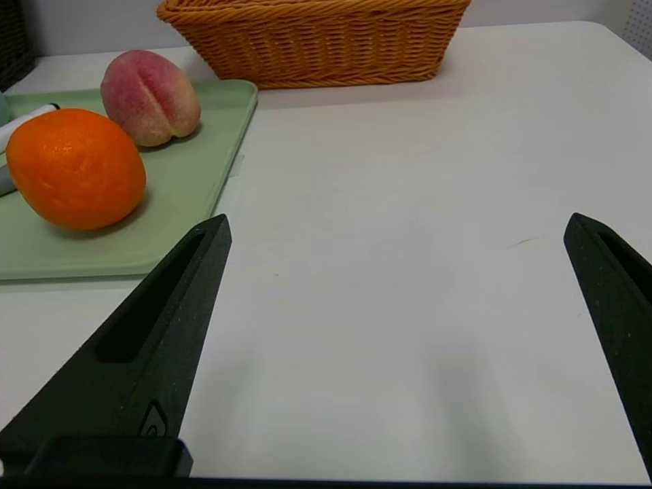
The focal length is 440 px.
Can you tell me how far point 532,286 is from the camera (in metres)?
0.226

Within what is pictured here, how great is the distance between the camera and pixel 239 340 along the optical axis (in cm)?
22.3

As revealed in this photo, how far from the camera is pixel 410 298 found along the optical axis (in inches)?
9.07

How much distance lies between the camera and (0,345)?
0.240 m

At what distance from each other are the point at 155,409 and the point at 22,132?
257mm

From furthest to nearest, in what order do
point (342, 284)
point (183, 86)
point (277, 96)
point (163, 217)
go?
1. point (277, 96)
2. point (183, 86)
3. point (163, 217)
4. point (342, 284)

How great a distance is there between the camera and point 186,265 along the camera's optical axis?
0.359ft

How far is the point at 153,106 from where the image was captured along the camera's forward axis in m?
0.353

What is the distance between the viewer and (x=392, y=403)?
0.187 meters

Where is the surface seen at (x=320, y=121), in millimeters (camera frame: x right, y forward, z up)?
(-4, 400, 110)

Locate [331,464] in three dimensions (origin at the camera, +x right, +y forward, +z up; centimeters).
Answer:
(0.2, 17.2, -8.6)

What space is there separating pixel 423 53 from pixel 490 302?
11.23 inches

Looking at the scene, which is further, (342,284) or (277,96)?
(277,96)

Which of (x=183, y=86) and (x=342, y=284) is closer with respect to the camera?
(x=342, y=284)

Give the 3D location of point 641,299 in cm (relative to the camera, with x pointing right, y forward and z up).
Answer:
(6.6, 8.7, -1.1)

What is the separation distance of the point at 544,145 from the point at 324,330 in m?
0.238

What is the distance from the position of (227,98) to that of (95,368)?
16.08 inches

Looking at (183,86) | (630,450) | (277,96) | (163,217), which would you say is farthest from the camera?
(277,96)

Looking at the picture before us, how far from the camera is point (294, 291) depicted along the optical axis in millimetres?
245

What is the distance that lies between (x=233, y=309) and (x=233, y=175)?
13.9cm

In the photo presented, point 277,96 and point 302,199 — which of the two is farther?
point 277,96

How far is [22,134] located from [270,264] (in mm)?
163

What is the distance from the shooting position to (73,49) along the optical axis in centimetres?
61.9
